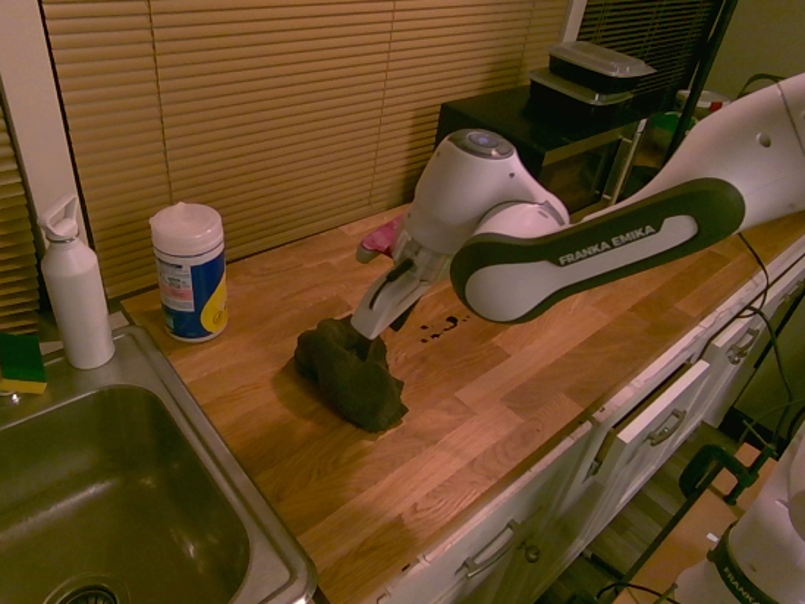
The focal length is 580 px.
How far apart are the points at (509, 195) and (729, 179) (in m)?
0.203
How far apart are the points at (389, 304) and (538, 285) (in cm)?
18.6
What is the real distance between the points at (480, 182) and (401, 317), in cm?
30.6
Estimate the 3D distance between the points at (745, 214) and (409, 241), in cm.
32.4
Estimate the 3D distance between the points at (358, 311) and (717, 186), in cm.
38.5
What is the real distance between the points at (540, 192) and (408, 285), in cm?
18.2
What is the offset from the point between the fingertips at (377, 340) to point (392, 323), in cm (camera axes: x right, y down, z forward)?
2.3, -2.3, 2.5
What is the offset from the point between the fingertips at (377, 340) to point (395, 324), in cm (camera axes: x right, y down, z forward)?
2.7, -2.1, 2.2
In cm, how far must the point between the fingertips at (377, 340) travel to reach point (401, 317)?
4.9
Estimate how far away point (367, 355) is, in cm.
79.5
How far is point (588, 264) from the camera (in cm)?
52.6
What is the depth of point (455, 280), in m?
0.599
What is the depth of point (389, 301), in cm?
67.3
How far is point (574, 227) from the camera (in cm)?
53.4
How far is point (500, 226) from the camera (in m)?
0.592
